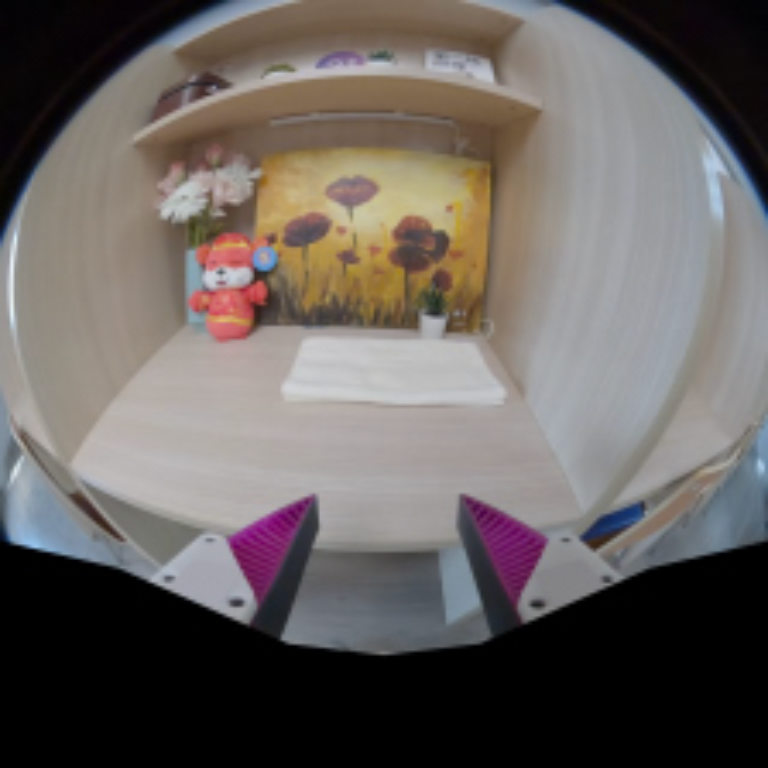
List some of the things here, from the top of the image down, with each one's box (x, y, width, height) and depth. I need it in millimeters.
- yellow flower painting: [257, 147, 233, 186]; 545 mm
- pink and white flower: [189, 168, 27, 27]; 405 mm
- pink and white flower: [213, 171, 34, 45]; 438 mm
- red plush toy: [189, 233, 82, 110]; 522 mm
- blue object: [254, 247, 24, 24]; 534 mm
- light blue vase: [185, 247, 21, 75]; 509 mm
- small potted plant: [415, 271, 38, 68]; 570 mm
- small green plant: [415, 285, 31, 30]; 571 mm
- white folded towel: [281, 336, 226, 69]; 471 mm

